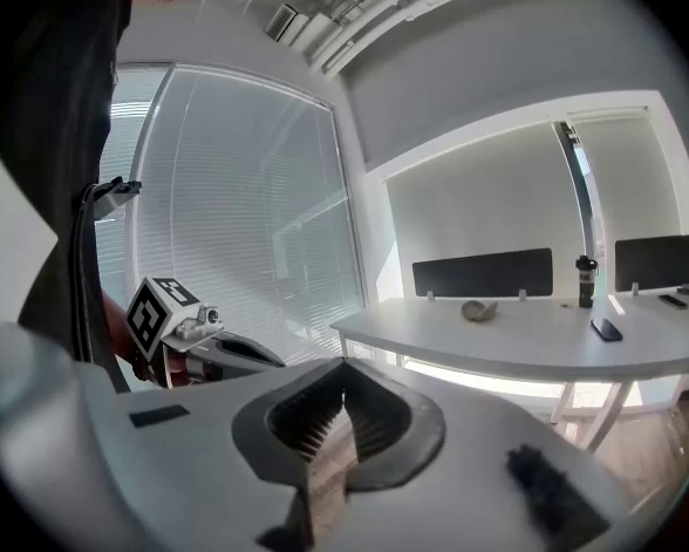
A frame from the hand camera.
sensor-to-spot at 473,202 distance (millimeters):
906
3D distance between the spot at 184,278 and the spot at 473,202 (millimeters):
1552
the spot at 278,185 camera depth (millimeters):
825
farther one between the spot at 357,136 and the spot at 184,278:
spot at 357,136
